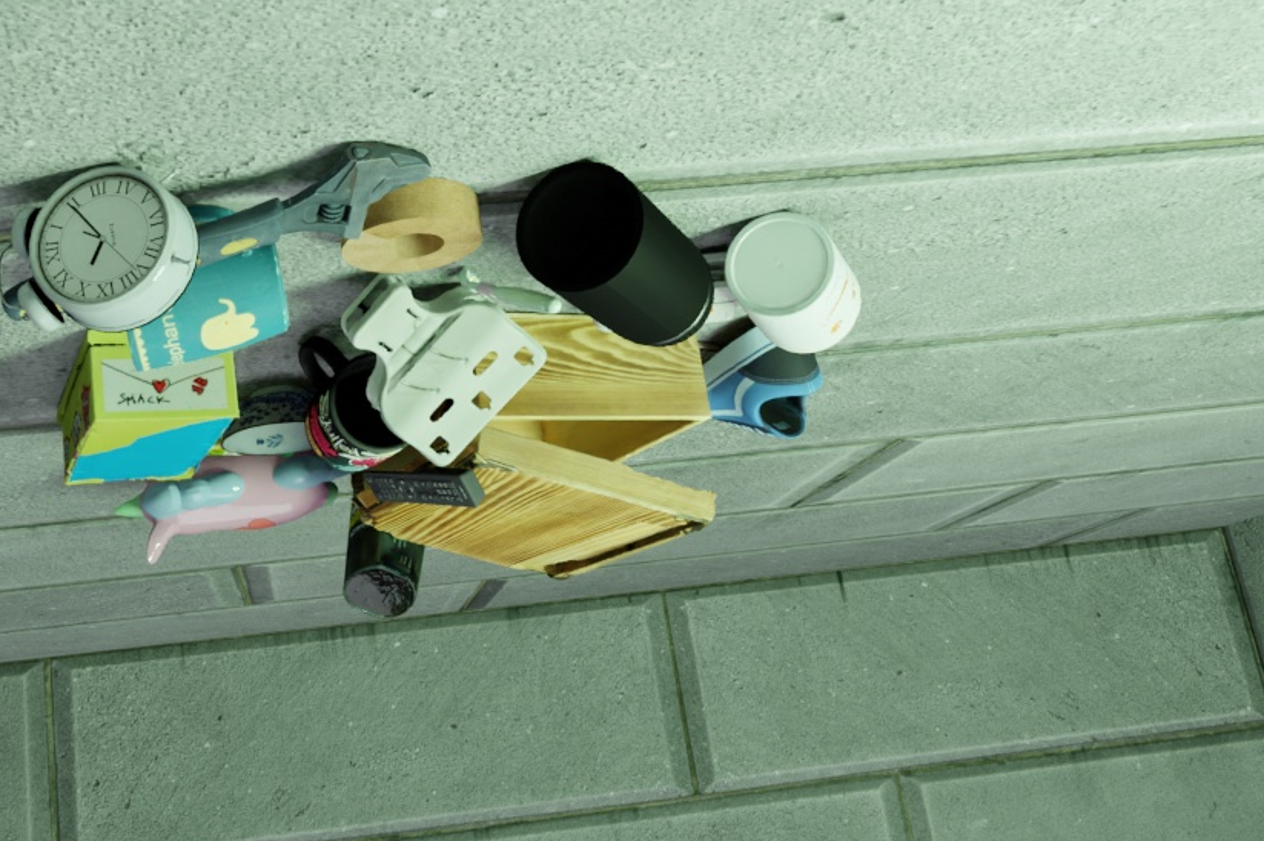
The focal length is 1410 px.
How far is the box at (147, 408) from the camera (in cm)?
118.5
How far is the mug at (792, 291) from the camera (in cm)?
105.3
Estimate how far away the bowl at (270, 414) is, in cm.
129.7
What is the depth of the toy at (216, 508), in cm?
143.8
